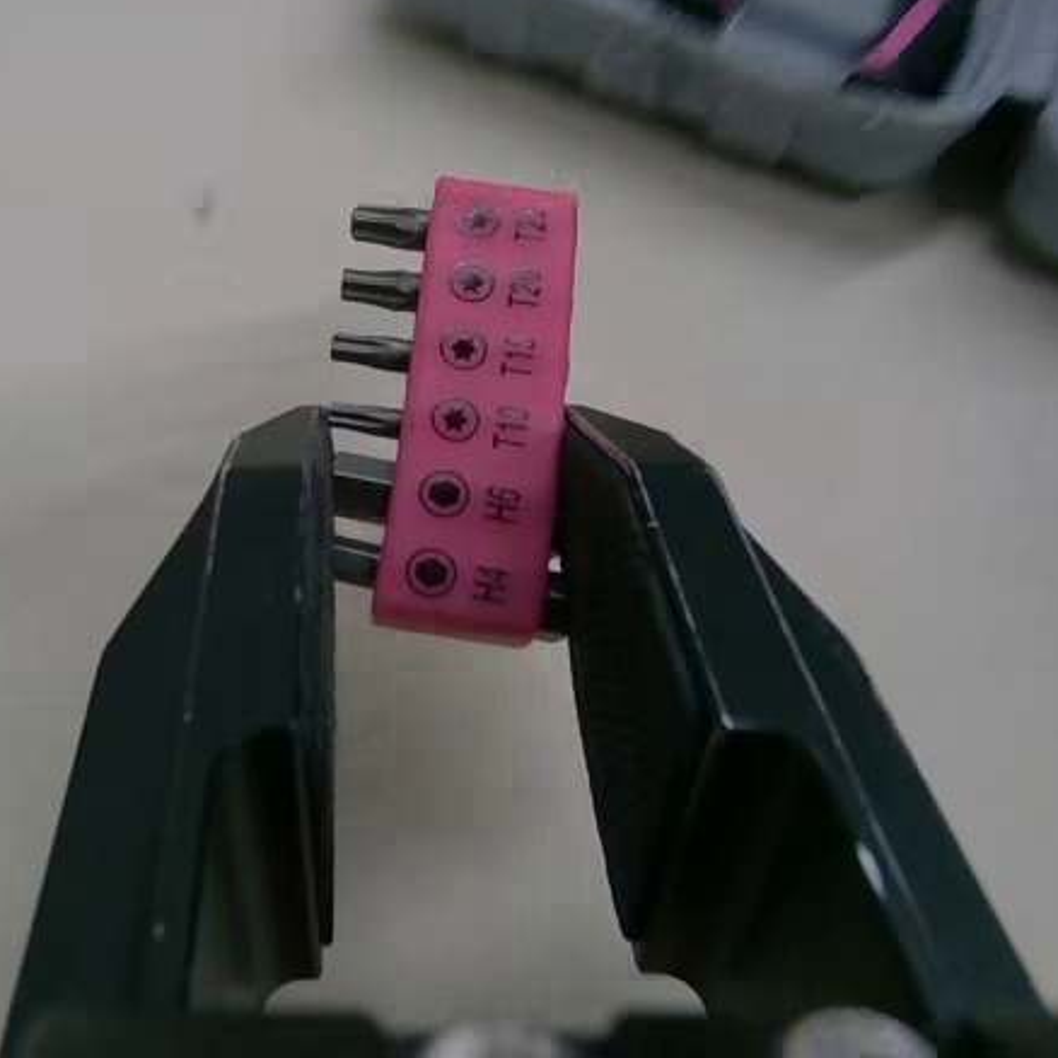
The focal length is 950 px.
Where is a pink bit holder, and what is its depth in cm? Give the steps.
Pixel: (472, 397)
Opposite edges: (404, 402), (560, 420)
Size in pixels = √((560 − 404)² + (420 − 402)²) = 157 px
Actual size ≈ 1.6 cm
Depth = focal length × actual size ÷ size in pixels = 950 × 1.6 ÷ 157 = 9.7 cm
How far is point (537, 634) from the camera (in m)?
0.09
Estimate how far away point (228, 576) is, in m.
0.07
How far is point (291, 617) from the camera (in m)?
0.06
